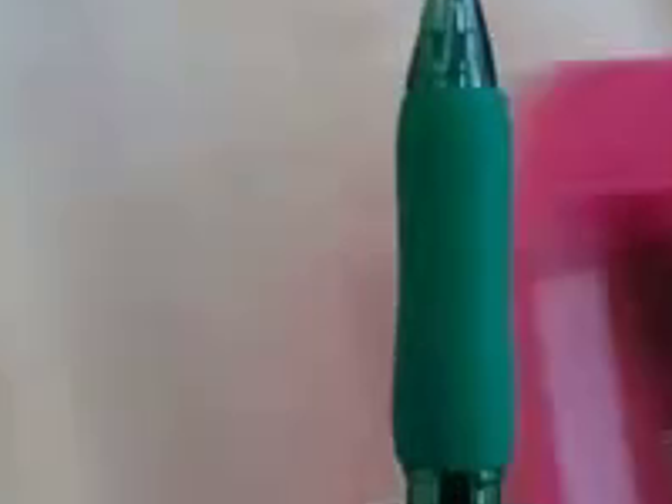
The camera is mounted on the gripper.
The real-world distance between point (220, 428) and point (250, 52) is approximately 10.0 cm.
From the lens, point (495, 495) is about 9.6 cm away.
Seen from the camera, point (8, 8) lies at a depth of 28.6 cm.
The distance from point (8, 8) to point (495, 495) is 22.9 cm.
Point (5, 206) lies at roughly 27.3 cm from the camera.
